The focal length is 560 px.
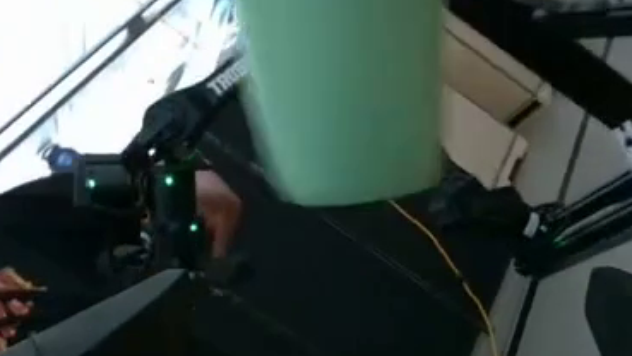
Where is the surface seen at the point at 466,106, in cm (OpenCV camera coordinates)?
(97.2, -45.6, 355.7)

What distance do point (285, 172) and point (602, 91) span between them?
41.6 centimetres

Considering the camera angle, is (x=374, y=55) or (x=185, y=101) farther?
(x=185, y=101)

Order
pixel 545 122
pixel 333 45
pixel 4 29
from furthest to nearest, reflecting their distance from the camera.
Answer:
1. pixel 545 122
2. pixel 4 29
3. pixel 333 45

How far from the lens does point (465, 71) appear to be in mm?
3731

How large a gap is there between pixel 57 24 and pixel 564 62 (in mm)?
3032

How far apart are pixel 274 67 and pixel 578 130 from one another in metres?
3.32

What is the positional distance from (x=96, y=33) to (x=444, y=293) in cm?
225.2

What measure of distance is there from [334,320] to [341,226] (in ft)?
1.38

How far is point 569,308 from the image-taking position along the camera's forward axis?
2121 mm

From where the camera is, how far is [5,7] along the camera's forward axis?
2.90 meters

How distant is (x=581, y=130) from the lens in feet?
10.11

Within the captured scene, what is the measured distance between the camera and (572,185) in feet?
9.05

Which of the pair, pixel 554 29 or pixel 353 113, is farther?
pixel 554 29

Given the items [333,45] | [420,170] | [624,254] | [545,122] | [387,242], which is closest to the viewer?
[333,45]

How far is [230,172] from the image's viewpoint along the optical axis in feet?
8.01

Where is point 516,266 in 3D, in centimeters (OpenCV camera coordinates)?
(26.6, 11.7, 72.4)

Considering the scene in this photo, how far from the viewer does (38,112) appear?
2.72 m

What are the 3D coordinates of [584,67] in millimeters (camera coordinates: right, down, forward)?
(238, -98, 484)

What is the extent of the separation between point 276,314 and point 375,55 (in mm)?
2229

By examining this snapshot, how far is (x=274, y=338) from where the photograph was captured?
7.437ft

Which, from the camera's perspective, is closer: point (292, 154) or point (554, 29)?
point (292, 154)

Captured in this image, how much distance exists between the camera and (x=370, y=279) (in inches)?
96.87
